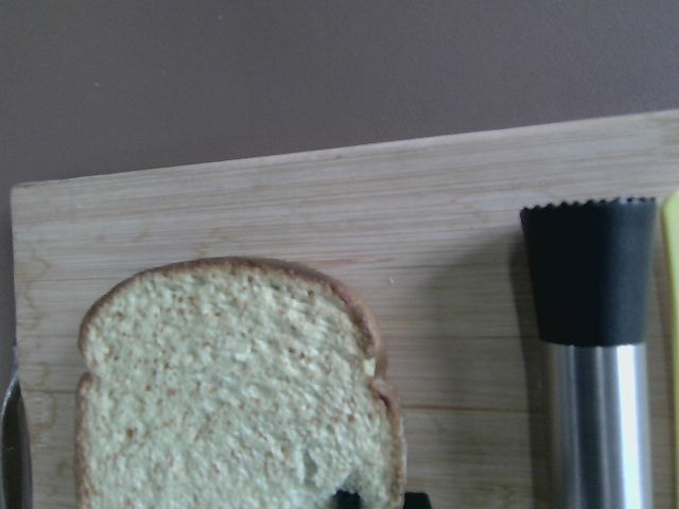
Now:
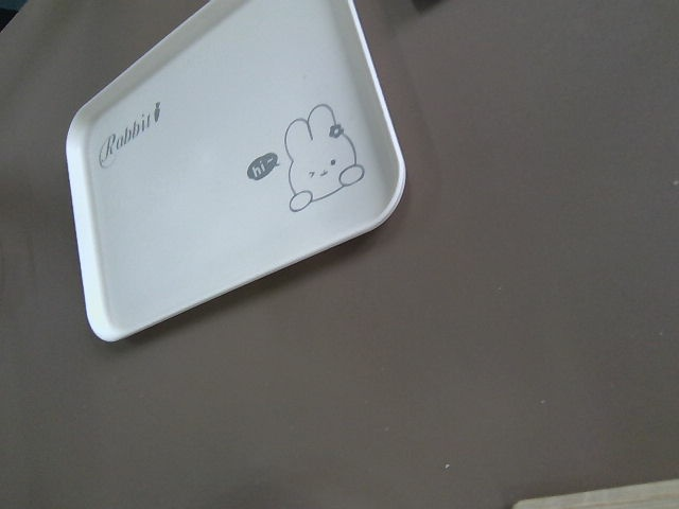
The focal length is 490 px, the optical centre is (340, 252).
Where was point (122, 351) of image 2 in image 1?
out of view
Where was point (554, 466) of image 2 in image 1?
[117, 143]
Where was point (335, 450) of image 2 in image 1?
out of view
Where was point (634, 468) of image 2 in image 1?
[188, 149]
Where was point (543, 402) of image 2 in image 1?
[125, 72]
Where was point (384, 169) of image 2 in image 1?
out of view
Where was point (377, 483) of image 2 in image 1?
out of view
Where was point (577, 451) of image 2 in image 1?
[142, 128]
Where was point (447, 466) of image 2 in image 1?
[20, 140]
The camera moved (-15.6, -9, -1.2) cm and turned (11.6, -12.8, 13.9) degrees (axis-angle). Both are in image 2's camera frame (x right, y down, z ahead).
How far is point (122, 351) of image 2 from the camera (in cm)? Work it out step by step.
In image 1: out of view, so can't triangulate
Depth by eye ≈ 41.0 cm
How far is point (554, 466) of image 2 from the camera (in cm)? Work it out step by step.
In image 1: (117, 143)
Lens distortion: small
Without the rotation = (117, 143) rotated by (-11.6, 12.8, -13.9) degrees = (234, 287)
Disparity in x = 234 - 554 = -320 px
Pixels from centre = 234 - 340 = -106 px
Depth = (focal length × move right - pixels from centre × move ahead) / disparity = (490 × (-15.6) - (-106) × (-1.2)) / (-320) = (-7644 - 127.2) / (-320) = -7771.2 / (-320) = 24.3 cm
